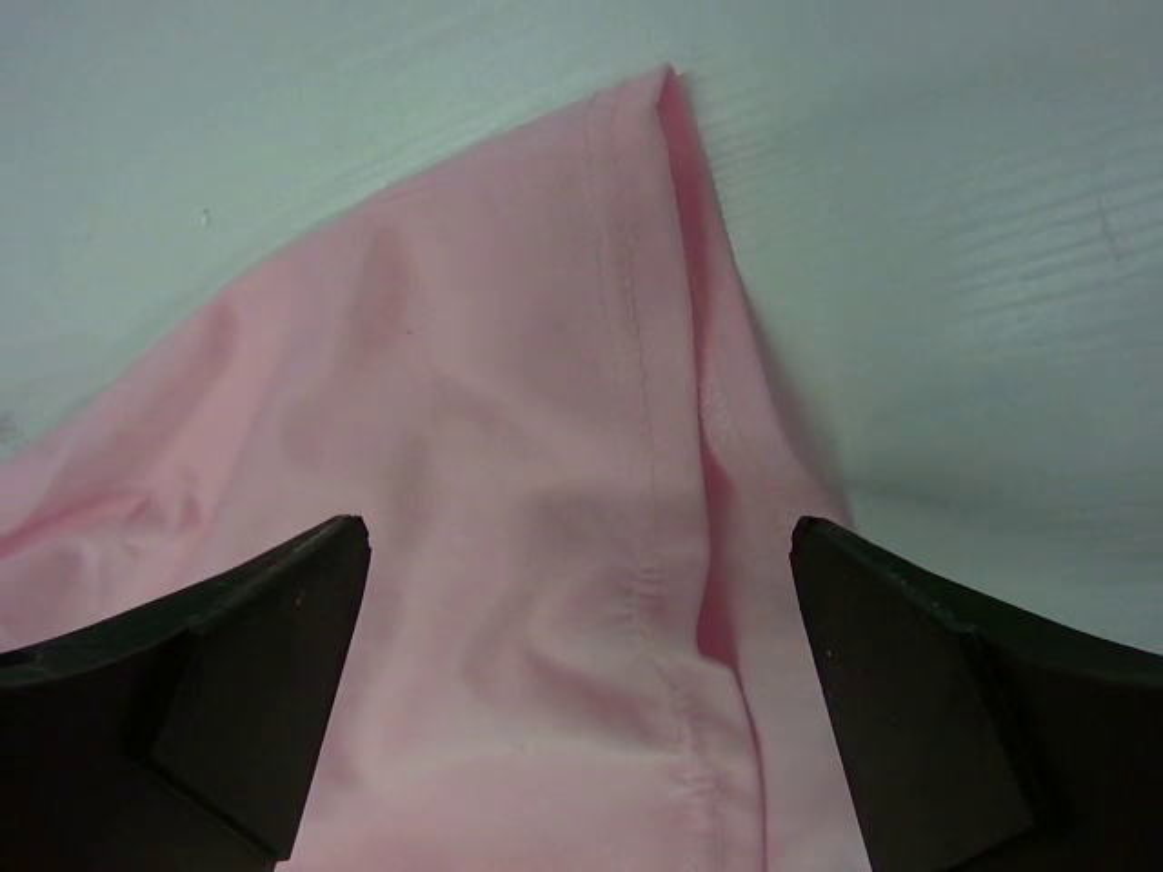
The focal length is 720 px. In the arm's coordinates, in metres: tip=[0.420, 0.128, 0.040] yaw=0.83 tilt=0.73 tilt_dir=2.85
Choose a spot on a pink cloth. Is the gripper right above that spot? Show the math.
Pink cloth: at (498, 364)
Going straight down, the gripper lands at: (627, 489)
Gap right in the image ≈ -0.035 m
Gap up in the image ≈ 0.031 m
Image right, in the arm's axes = (cos(yaw), sin(yaw)) = (cos(0.83), sin(0.83)) = (0.675, 0.738)
Image up, in the arm's axes = (-sin(yaw), cos(yaw)) = (-0.738, 0.675)
Move = gap right * image right + gap up * image up = -0.035 * (0.675, 0.738) + 0.031 * (-0.738, 0.675) = (-0.047, -0.005) m
New position = tip + move = (0.420, 0.128) + (-0.047, -0.005) = (0.373, 0.123) m
Length of the move = sqrt((-0.047)^2 + (-0.005)^2) = 0.047 m
Lined up (within 0.02 m)? 0.047 >= 0.02, so no
